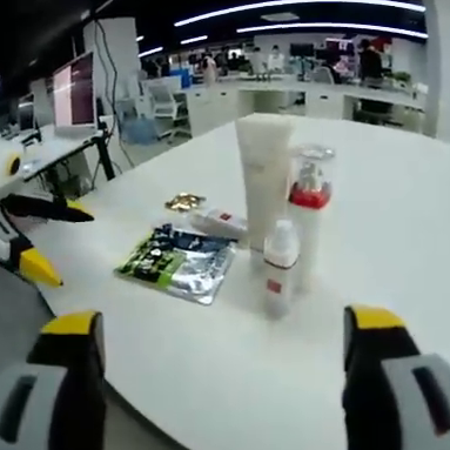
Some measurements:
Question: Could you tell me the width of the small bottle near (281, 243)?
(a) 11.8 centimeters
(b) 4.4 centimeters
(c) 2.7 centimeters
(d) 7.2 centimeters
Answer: c

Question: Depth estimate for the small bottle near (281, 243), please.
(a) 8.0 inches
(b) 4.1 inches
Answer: a

